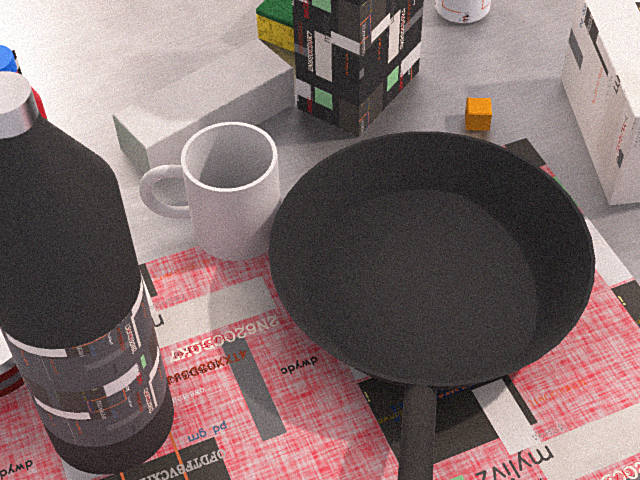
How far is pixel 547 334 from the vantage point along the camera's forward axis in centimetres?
75.9

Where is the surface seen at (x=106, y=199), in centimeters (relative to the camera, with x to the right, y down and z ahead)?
(-11.2, -2.1, 55.7)

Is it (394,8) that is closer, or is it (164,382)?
(164,382)

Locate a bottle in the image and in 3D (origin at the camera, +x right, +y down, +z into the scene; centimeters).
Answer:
(75, 295), at (-13.1, 3.0, 56.7)

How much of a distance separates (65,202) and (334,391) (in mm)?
291

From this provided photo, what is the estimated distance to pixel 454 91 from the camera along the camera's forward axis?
953 mm

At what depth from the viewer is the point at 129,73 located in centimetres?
97.7

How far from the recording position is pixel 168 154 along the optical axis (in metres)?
0.878

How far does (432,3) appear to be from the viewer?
1032 mm

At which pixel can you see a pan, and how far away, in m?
(431,267), 0.821 m

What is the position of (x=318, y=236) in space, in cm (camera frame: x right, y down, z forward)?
(-0.1, -0.3, 84.0)

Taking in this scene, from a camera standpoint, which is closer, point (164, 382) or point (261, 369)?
point (164, 382)

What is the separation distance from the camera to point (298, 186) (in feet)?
2.698

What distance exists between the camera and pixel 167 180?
0.892m

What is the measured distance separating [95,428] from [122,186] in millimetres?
274

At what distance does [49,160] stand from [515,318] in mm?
397

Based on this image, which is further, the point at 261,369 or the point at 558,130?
the point at 558,130

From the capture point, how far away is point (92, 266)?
1.838ft

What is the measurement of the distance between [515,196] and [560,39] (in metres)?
0.227
